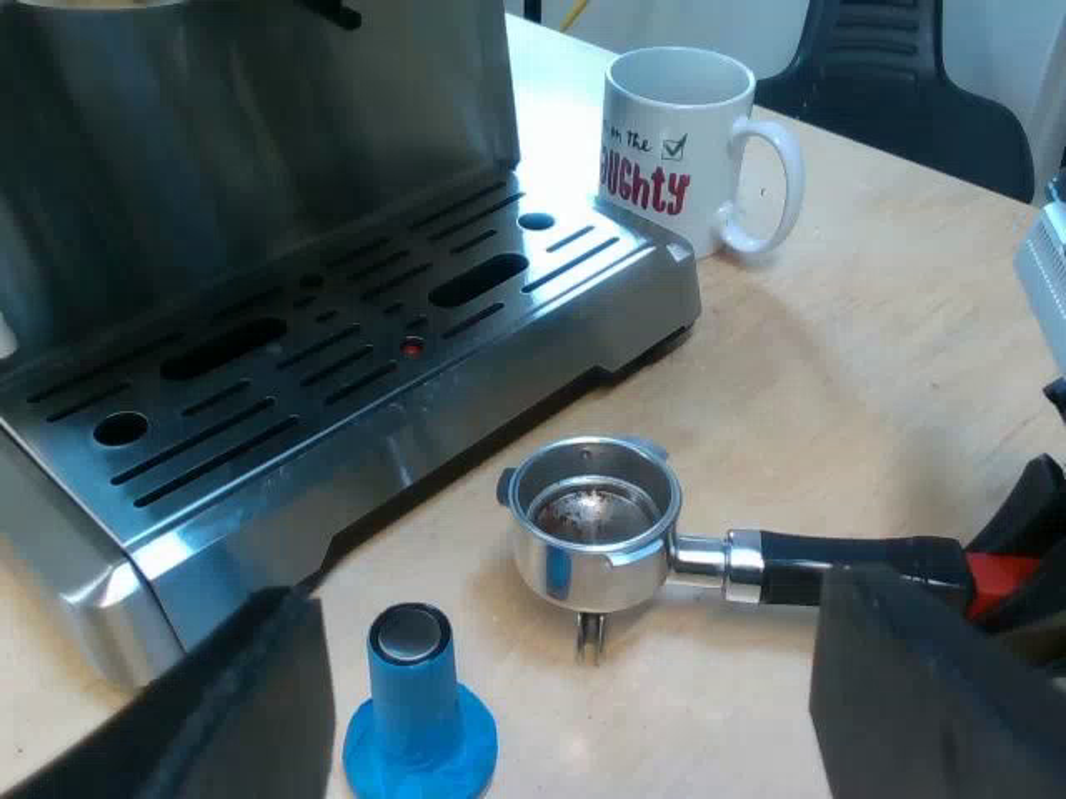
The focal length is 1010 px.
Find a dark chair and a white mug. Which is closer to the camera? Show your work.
Dark chair: pixel (900, 75), depth ≈ 113.4 cm
White mug: pixel (687, 147), depth ≈ 53.4 cm
Comparison: 53.4 < 113.4
Closer to the camera: white mug
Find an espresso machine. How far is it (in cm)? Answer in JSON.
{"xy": [300, 333], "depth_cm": 42.9}
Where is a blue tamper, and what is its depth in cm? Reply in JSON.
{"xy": [417, 708], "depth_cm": 30.0}
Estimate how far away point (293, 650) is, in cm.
10.4
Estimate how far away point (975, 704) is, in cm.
8.3
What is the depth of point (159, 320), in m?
0.43
